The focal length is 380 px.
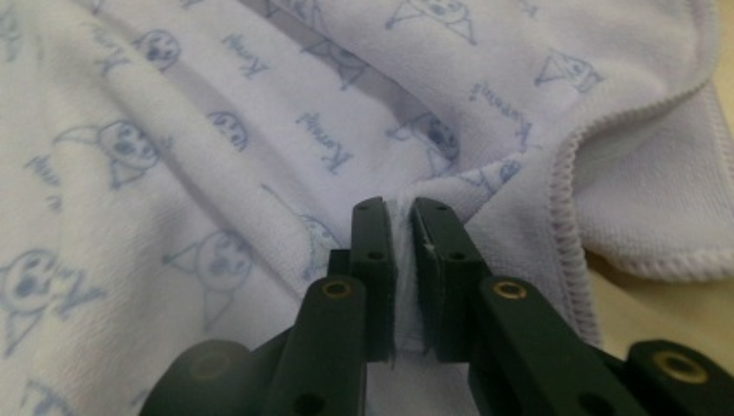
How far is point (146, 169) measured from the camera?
0.429 feet

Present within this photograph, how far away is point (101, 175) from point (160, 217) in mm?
30

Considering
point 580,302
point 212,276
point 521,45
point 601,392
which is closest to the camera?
point 601,392

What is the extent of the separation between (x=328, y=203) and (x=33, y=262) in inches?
3.80

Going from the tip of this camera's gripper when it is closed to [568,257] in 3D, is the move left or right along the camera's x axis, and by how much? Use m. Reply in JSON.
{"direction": "right", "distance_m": 0.039}

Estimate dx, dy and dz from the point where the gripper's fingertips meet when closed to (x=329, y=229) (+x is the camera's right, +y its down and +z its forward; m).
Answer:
(-0.020, 0.000, 0.002)

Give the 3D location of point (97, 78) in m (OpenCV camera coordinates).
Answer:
(-0.110, -0.053, 0.153)

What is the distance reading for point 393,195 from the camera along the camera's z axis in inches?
4.56

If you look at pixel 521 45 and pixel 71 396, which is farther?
pixel 521 45

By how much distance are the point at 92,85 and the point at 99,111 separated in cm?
1.6

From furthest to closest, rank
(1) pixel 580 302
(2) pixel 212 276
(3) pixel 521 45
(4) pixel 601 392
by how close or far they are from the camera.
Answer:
(3) pixel 521 45 → (2) pixel 212 276 → (1) pixel 580 302 → (4) pixel 601 392

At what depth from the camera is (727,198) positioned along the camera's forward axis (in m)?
0.099

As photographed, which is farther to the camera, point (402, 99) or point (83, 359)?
point (402, 99)

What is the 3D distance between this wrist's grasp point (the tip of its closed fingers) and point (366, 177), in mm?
21

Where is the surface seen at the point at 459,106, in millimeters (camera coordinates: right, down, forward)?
(31, -33, 123)

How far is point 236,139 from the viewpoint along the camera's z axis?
0.137m

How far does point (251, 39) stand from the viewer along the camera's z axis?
16.3 centimetres

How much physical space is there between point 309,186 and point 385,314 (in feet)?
0.191

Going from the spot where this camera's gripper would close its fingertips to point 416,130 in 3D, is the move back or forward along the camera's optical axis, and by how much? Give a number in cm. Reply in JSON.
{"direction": "forward", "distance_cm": 2.1}

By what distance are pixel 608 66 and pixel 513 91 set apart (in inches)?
1.48

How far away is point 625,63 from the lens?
0.134 meters

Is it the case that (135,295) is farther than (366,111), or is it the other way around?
(366,111)

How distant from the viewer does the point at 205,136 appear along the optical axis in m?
0.131

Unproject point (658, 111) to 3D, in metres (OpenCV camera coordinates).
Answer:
(0.086, -0.028, 0.110)

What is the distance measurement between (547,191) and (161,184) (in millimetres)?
119

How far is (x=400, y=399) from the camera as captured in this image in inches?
3.62

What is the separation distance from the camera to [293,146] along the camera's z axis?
0.434 ft
